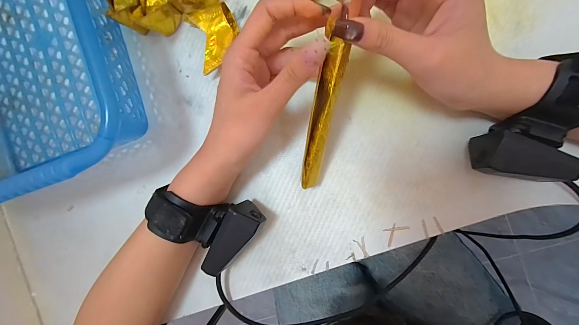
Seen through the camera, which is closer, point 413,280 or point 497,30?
point 497,30

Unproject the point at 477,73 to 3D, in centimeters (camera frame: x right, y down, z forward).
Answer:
(12.2, -5.8, 16.6)

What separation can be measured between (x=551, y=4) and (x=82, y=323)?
1.607 ft

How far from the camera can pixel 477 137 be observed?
21.2 centimetres

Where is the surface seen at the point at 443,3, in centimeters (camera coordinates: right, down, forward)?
(9.0, -9.3, 15.0)

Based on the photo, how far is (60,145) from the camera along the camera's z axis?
28.4 centimetres

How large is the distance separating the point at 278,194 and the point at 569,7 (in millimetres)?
300

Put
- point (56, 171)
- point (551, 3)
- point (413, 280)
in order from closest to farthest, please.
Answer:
point (56, 171) → point (551, 3) → point (413, 280)

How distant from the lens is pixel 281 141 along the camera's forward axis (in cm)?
25.5

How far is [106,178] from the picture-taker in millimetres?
286

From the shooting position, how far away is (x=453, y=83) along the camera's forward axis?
0.538 feet

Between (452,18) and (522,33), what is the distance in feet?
0.423

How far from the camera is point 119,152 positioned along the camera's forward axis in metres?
0.283

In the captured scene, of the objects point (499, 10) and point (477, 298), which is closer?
point (499, 10)

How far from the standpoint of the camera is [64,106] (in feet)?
0.916

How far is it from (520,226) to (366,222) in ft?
3.423

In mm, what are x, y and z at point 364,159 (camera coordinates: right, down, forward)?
(71, -3, 243)

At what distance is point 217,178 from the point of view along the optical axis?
21.1 centimetres

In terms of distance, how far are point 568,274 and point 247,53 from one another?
1404 millimetres

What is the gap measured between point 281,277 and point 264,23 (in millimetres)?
230

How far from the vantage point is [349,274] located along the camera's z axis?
37.2 cm

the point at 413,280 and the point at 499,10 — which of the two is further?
the point at 413,280

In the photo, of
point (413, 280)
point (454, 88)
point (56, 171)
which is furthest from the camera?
point (413, 280)
